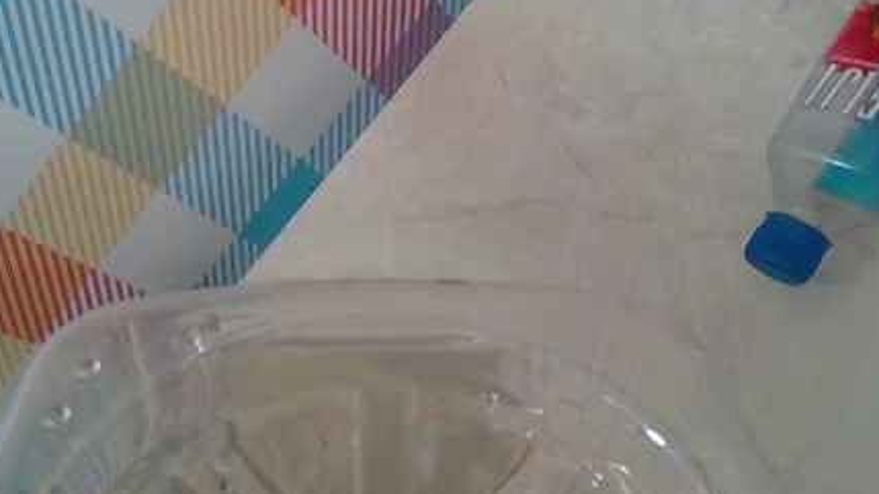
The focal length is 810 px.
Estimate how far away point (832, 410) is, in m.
0.35
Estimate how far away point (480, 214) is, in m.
0.53
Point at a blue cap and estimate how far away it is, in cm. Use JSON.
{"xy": [785, 247], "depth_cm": 35.5}
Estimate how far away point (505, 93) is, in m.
0.56
